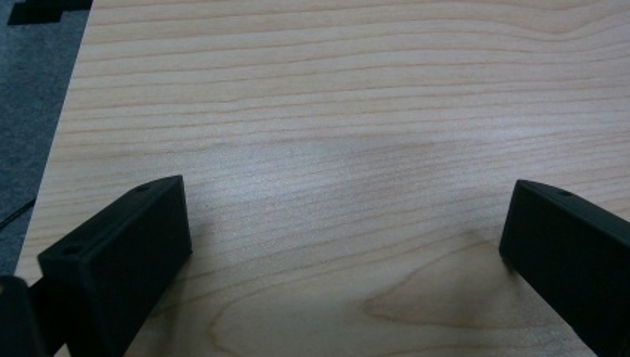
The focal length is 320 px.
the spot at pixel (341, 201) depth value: 10 centimetres
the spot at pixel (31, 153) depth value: 83 centimetres
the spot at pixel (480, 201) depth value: 10 centimetres
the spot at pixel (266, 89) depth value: 12 centimetres
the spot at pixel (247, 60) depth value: 13 centimetres
